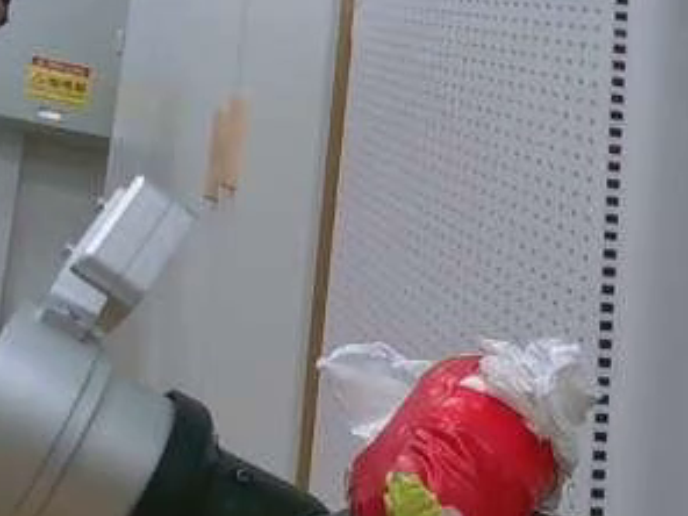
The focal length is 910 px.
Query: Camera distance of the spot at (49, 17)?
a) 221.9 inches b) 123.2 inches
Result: b) 123.2 inches
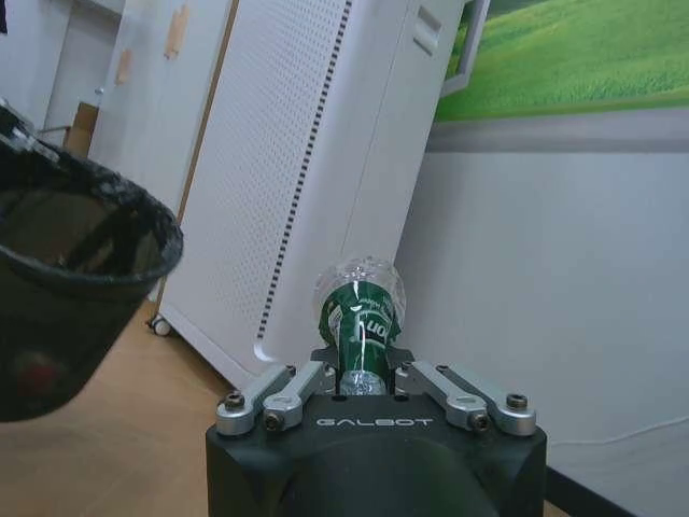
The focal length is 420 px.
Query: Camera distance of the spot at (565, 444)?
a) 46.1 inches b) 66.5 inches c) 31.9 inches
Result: c) 31.9 inches
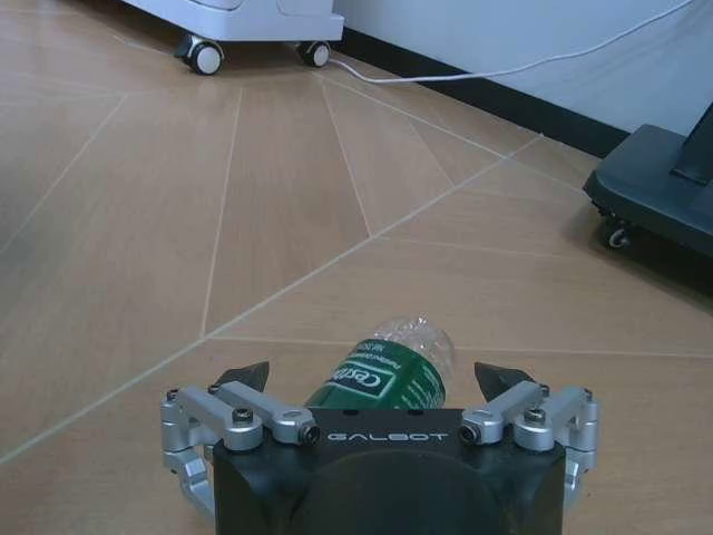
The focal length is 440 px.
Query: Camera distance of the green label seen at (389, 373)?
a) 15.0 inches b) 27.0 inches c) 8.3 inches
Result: c) 8.3 inches
